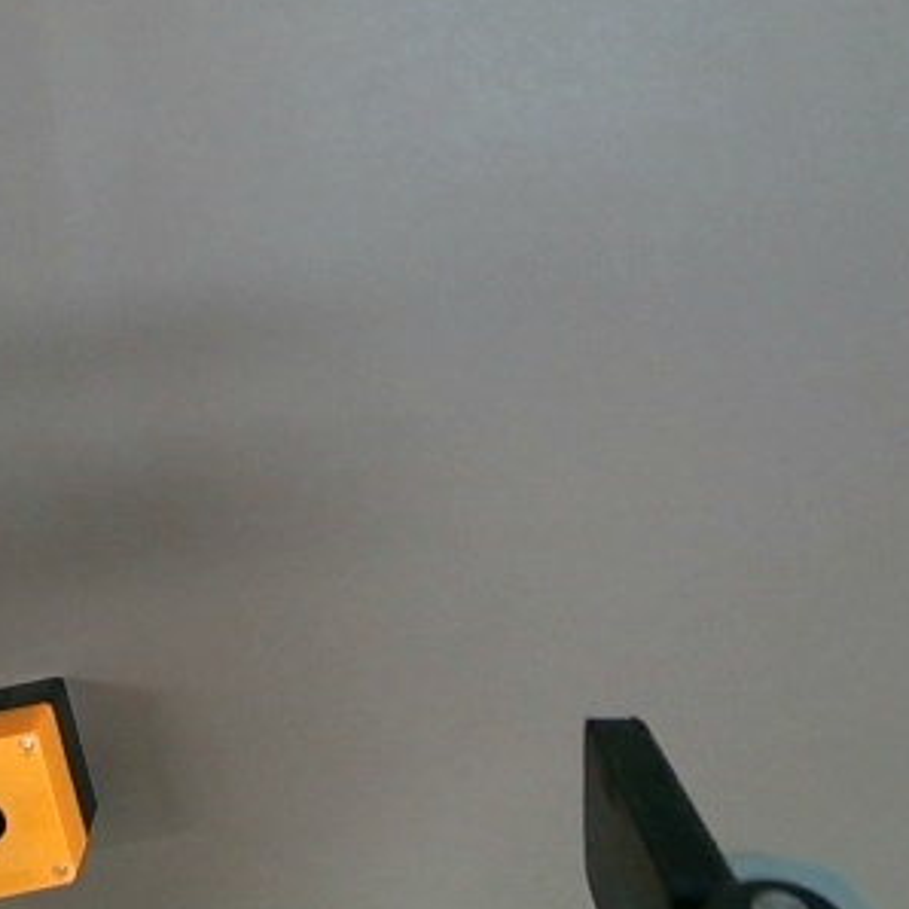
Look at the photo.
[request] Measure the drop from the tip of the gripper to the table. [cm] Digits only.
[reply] 42.7
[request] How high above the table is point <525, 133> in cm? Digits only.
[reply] 0.0
